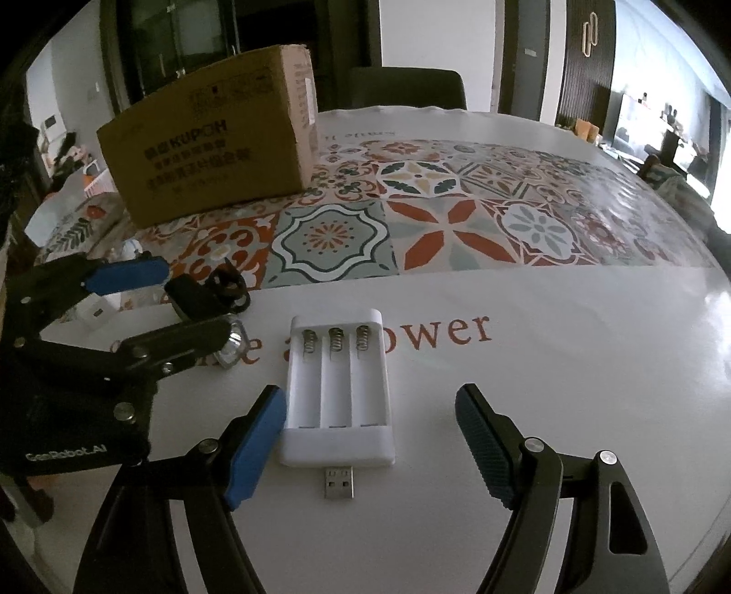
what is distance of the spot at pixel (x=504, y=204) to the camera ~23.2 centimetres
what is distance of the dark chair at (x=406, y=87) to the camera ~61.7 centimetres
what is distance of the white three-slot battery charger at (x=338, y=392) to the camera ~12.2 centimetres
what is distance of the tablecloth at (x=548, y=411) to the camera ~11.6 centimetres
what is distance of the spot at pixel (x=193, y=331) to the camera ~9.9 centimetres
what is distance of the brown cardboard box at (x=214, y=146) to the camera ~19.6 centimetres
